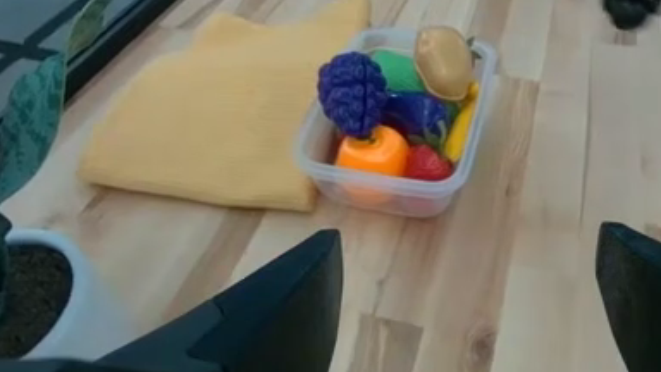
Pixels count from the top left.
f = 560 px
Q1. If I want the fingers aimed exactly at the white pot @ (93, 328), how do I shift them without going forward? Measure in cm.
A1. 17.6 centimetres to the left and 12.5 centimetres down

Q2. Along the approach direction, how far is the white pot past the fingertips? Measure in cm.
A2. Roughly 13.9 centimetres

